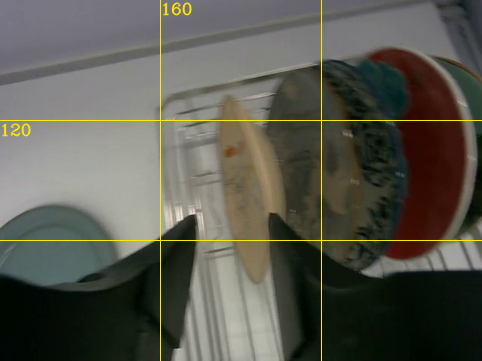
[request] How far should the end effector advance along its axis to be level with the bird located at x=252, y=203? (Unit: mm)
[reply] Still 112 mm.
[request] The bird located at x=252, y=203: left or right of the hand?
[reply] The bird located at x=252, y=203? right.
